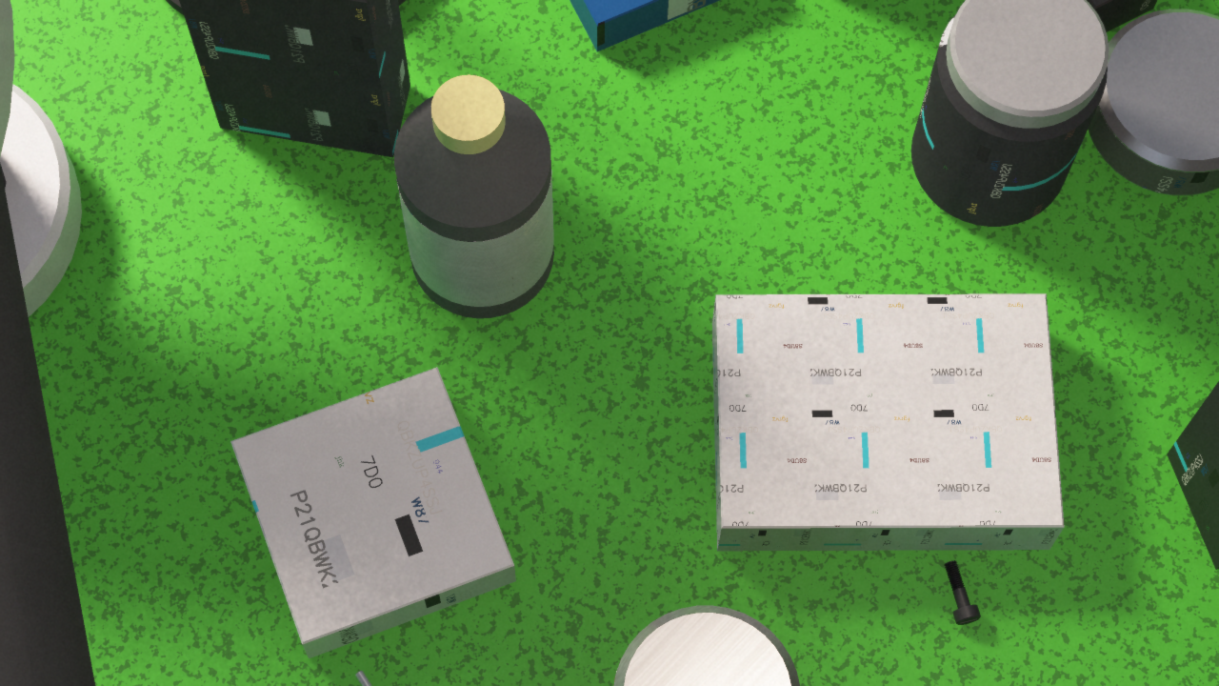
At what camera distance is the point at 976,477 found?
41.66 inches

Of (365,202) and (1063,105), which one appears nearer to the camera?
(1063,105)

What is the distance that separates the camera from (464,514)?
3.478 feet

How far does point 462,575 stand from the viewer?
105.0cm

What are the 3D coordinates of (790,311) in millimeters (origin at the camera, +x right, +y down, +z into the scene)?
(81, -14, 1085)

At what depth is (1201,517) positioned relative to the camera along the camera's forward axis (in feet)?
3.545

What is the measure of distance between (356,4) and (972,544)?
35.8cm

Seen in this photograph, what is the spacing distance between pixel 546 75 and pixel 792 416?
220 mm

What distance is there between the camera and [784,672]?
952 millimetres

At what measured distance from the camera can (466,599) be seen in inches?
42.26

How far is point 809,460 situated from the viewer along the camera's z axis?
41.74 inches

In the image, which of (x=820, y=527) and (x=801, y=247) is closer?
(x=820, y=527)

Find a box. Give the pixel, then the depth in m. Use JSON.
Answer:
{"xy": [885, 423], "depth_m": 1.067}

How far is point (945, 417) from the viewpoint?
1068 millimetres

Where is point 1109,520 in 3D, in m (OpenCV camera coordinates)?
(0.225, 0.080, 1.090)

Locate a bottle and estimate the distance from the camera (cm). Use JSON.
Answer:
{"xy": [476, 198], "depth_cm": 101.7}

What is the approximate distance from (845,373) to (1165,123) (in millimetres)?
197

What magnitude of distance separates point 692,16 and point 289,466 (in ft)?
0.988
